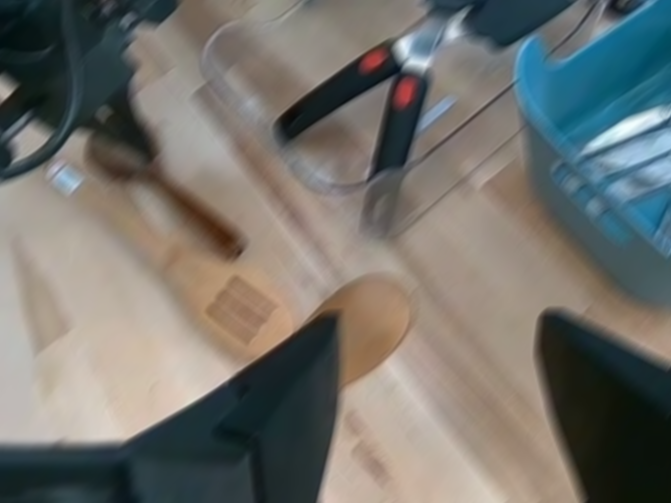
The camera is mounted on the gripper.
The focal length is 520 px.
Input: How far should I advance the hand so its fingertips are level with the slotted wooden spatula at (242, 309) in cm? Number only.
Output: 24
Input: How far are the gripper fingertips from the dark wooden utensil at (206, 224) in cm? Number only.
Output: 34
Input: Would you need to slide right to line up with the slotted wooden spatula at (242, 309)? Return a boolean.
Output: False
